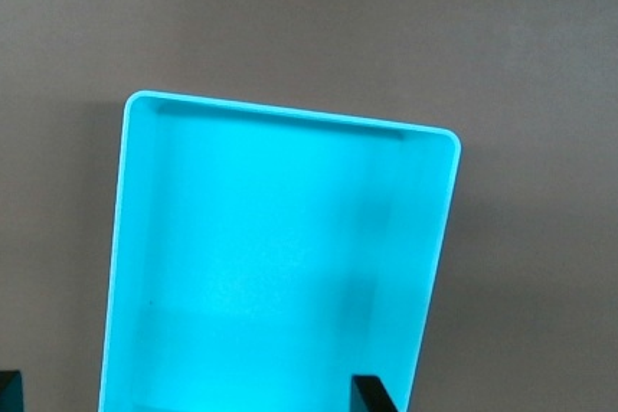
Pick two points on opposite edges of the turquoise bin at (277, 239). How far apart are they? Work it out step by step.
True span: about 22.9 cm
Opposite edges: (110, 286), (423, 322)
Apparent span = sqrt((423 - 110)^2 + (322 - 286)^2) = 315 px
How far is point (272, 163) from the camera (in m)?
0.49
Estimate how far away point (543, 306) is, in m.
0.51
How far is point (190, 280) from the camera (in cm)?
50.4
